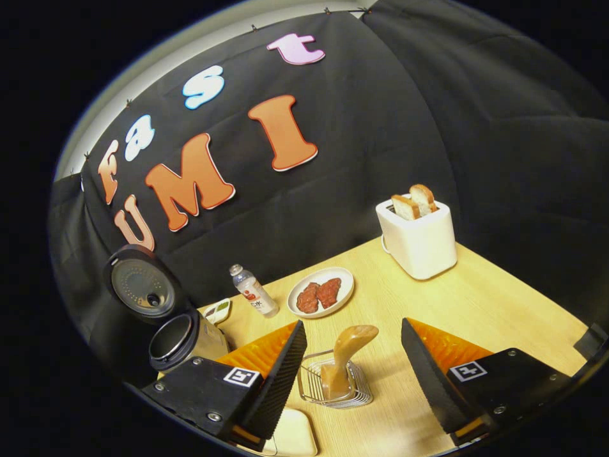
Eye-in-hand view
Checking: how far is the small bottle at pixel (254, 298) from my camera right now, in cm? It's 52.3 cm away.
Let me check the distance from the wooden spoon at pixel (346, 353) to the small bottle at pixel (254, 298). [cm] Somewhere around 42.1 cm.
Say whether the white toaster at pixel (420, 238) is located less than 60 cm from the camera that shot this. yes
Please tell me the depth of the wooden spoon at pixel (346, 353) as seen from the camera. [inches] It's about 6.0 in away.
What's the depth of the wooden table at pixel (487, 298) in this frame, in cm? Estimated at 23.6 cm.
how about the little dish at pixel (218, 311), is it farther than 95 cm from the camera no
